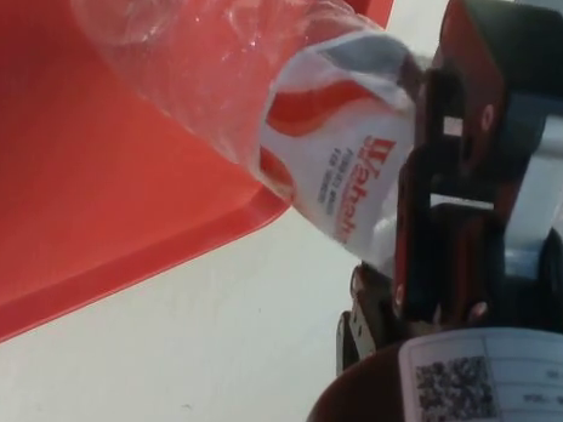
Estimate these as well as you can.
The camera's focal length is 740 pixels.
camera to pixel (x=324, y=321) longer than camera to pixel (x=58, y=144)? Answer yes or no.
Yes.

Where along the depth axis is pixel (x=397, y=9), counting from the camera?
0.454 m.

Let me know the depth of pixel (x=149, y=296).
0.438 m.

